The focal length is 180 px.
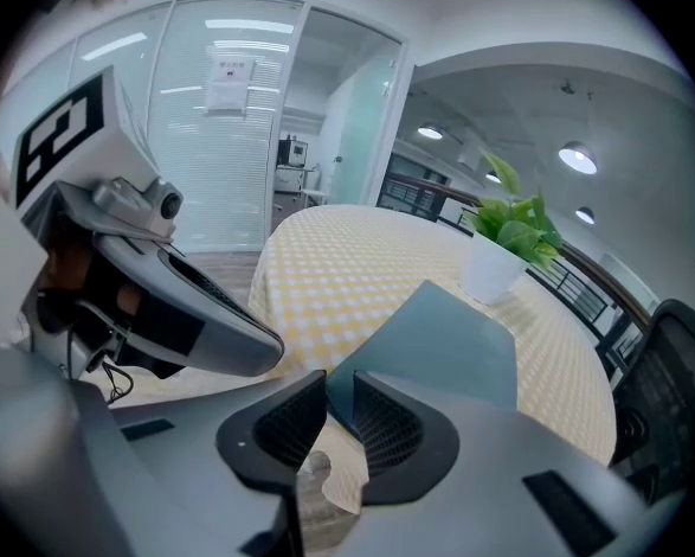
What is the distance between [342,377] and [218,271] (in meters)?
1.610

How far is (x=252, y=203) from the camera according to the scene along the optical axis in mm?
1425

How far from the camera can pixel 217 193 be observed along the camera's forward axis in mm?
1248

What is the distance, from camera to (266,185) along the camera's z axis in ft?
4.547

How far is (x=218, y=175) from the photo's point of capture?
1.171 meters

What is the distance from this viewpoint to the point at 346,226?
41.9 cm

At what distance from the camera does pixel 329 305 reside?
18.2cm

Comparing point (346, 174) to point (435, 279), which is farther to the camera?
point (346, 174)

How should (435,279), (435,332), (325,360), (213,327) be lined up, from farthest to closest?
(435,279)
(435,332)
(325,360)
(213,327)

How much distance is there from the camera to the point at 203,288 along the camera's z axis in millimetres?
94

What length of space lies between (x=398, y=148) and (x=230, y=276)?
466.9cm

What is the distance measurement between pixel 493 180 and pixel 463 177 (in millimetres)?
899

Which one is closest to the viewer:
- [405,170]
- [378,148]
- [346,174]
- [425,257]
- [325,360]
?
[325,360]

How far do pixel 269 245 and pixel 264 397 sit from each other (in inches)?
9.48

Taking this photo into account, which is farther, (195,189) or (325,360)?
(195,189)

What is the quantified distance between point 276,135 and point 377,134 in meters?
0.930

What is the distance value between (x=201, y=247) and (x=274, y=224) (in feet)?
3.731

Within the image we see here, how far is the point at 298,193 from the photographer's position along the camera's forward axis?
387.8cm

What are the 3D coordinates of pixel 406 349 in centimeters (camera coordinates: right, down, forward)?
(5.2, 6.1, 14.6)

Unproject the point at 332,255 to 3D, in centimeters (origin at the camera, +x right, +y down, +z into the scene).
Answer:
(-2.4, -3.6, 27.7)

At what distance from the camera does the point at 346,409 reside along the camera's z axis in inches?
4.28

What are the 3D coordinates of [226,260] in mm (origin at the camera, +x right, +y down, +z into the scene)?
(-1121, -178, 1459)

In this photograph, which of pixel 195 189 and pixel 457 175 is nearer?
pixel 195 189
